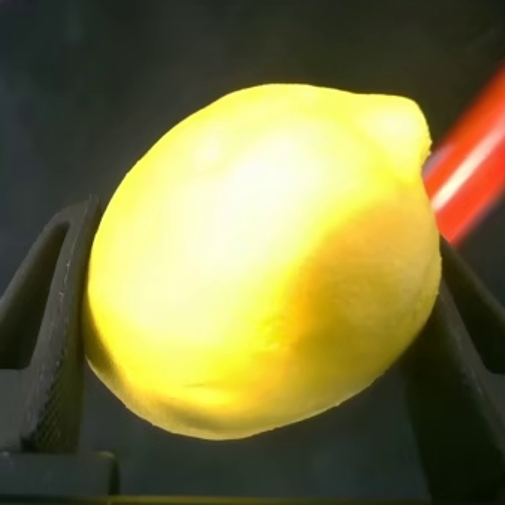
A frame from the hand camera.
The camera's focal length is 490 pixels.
- gripper opening for the lemon: 6.3 cm.
